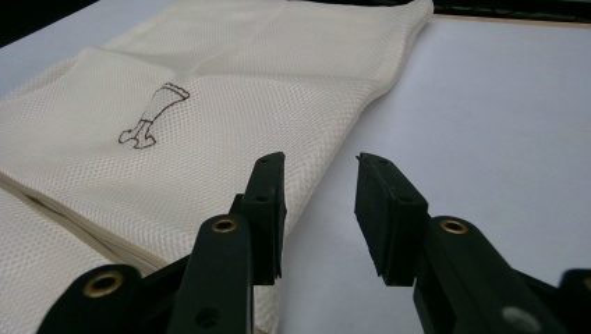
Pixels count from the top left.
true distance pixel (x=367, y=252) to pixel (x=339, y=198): 4.2 centimetres
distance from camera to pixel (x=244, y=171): 22.7 centimetres
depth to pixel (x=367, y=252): 18.2 centimetres
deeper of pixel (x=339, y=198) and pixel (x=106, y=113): Pixel (x=106, y=113)
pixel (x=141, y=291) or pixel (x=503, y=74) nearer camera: Pixel (x=141, y=291)
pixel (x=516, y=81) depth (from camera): 26.3 centimetres
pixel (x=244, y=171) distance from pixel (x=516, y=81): 24.8 centimetres
